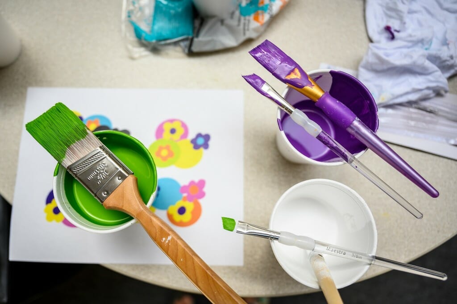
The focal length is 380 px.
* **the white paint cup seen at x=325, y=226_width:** 9.5 centimetres
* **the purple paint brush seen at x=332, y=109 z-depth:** 31.4 centimetres
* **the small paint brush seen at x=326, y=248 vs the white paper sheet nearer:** the small paint brush
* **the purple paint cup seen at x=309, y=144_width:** 9.1 centimetres
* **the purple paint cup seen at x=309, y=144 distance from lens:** 37.3 centimetres
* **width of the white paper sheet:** 24.4 centimetres
